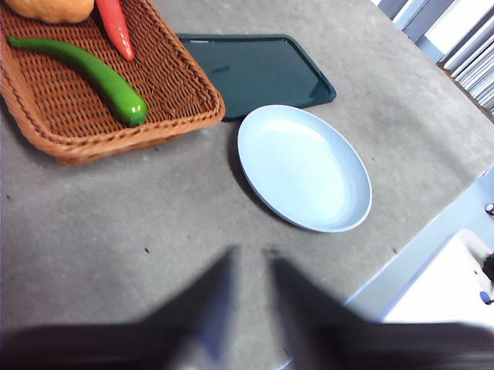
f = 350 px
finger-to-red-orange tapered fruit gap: 15.3 inches.
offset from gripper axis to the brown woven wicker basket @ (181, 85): 3.2 inches left, 1.5 inches up.
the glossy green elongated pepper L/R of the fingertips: Left.
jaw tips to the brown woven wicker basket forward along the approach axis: 11.9 inches.
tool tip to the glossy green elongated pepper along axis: 10.6 inches.
